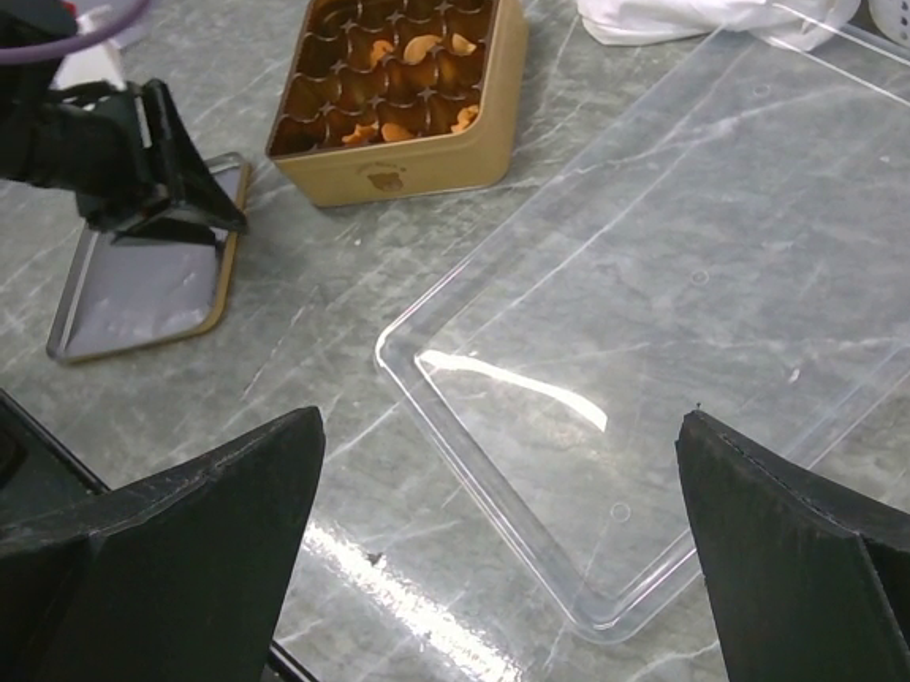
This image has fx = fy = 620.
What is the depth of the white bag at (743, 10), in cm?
45.7
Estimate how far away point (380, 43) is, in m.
0.512
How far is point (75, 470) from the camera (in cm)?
48.4
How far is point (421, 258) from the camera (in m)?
0.460
